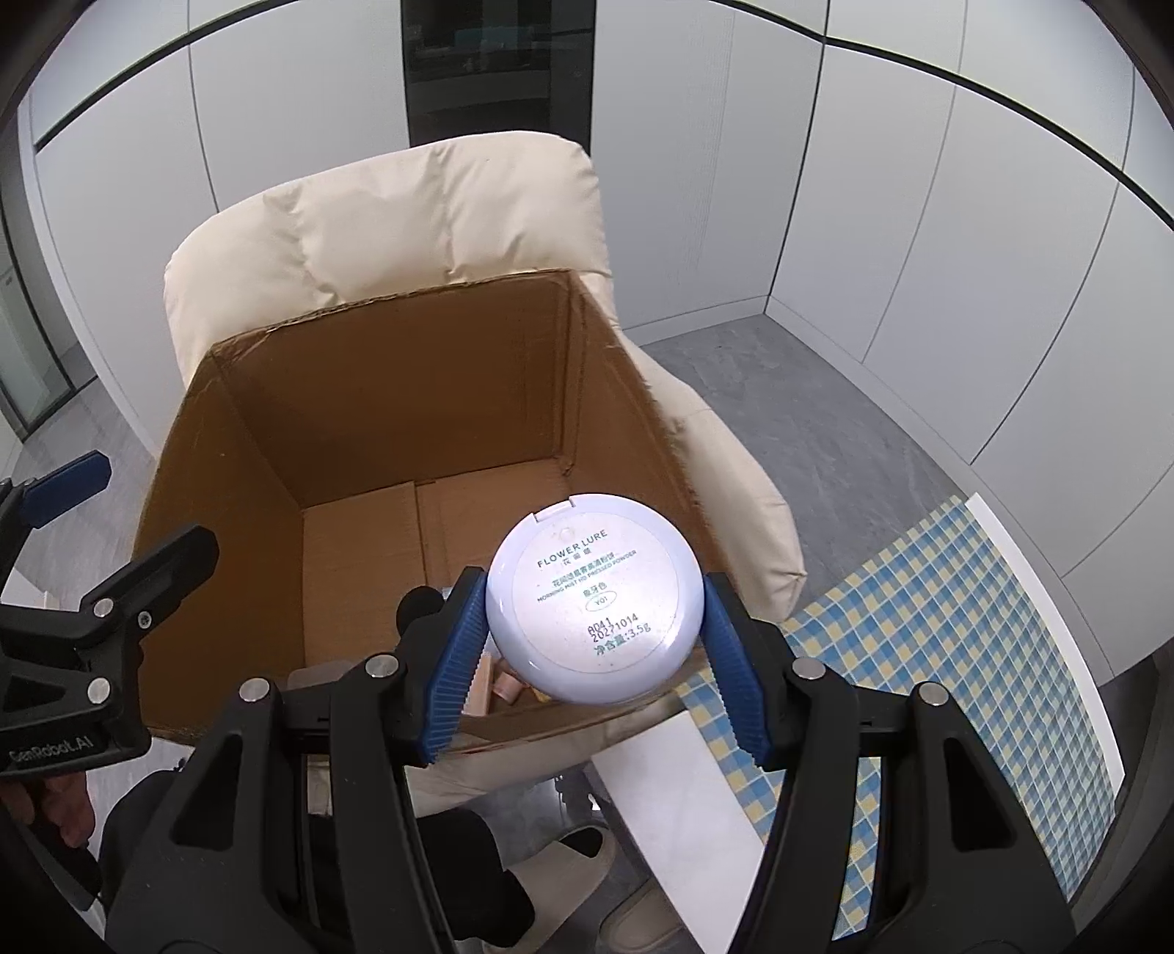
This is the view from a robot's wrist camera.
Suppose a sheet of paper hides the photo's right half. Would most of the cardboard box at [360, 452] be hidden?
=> no
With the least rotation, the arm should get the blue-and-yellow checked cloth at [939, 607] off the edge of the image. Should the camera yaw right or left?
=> left
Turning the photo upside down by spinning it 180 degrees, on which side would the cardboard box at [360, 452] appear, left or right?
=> right
